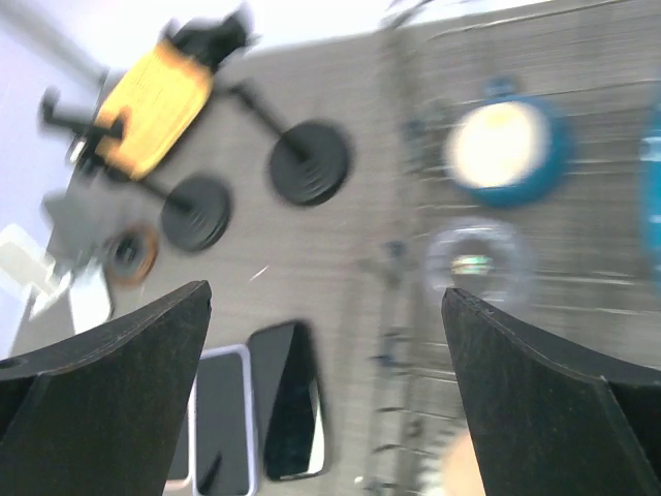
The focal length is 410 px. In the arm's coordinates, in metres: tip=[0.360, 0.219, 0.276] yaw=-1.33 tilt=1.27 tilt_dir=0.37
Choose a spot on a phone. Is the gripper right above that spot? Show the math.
Phone: at (290, 403)
Spot straight below the gripper: (439, 359)
Offset right in the image ≈ -0.147 m
Offset up in the image ≈ -0.037 m
Image right, in the arm's axes = (cos(yaw), sin(yaw)) = (cos(-1.33), sin(-1.33)) = (0.238, -0.971)
Image up, in the arm's axes = (-sin(yaw), cos(yaw)) = (0.971, 0.238)
Move = offset right × image right + offset up × image up = -0.147 × (0.238, -0.971) + (-0.037) × (0.971, 0.238) = (-0.071, 0.134) m
Target = tip + move = (0.360, 0.219) + (-0.071, 0.134) = (0.289, 0.353) m
Length of the move = √((-0.071)² + 0.134²) = 0.152 m
Lined up (within 0.02 m)? 0.152 ≥ 0.02, so no
